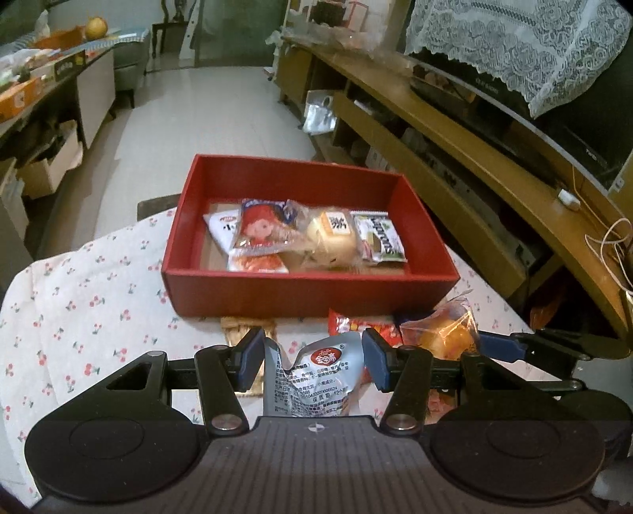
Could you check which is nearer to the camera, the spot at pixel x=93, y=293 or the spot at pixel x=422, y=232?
spot at pixel x=93, y=293

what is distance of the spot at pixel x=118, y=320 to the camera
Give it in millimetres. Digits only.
244

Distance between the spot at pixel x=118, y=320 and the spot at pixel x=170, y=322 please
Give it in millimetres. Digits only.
58

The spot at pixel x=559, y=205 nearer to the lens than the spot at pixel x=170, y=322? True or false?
false

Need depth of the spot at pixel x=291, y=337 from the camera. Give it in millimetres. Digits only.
282

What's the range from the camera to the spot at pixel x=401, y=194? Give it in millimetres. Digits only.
398

